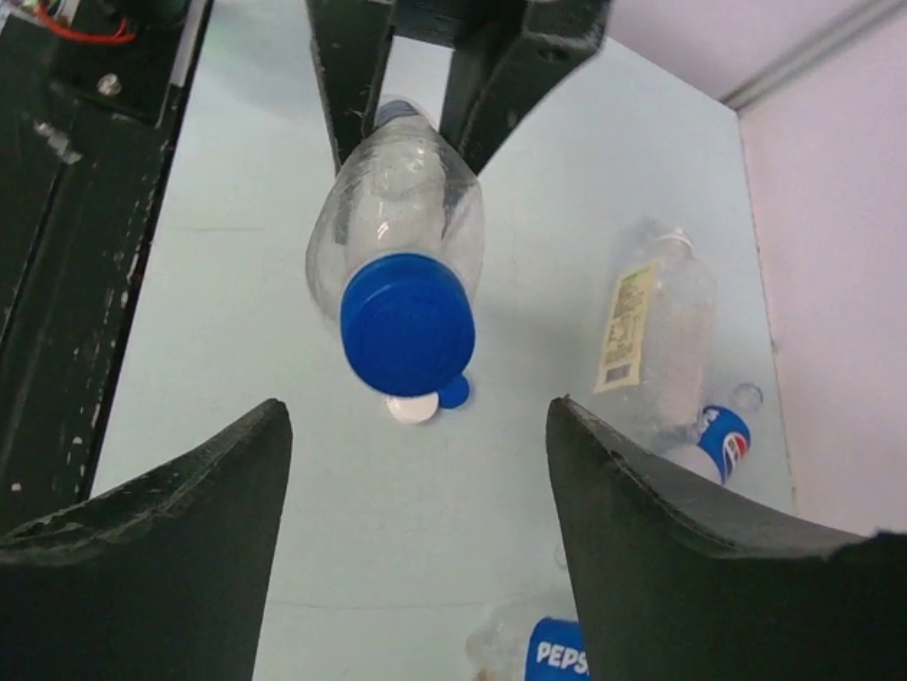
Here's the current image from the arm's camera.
**Would the white cap at (411, 414) lead if the blue cap at (407, 316) and the white cap at (411, 414) got reeled in toward the camera together?**
no

**If you ran a tape measure from the lens to each object, which of the white cap at (411, 414) or the blue cap at (407, 316) would give the smaller reading?**
the blue cap

